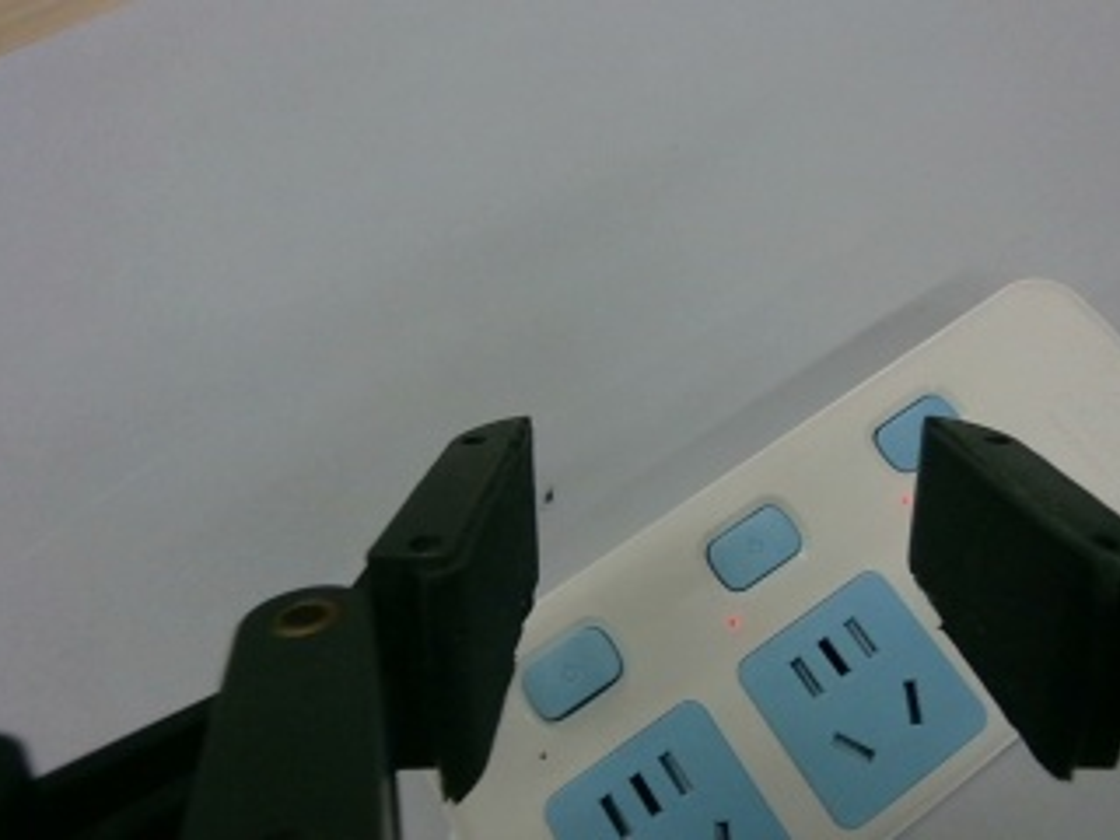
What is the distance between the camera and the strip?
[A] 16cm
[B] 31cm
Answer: [A] 16cm
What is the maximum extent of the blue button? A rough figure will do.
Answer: 2cm
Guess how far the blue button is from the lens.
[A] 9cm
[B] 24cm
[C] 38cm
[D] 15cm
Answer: [D] 15cm
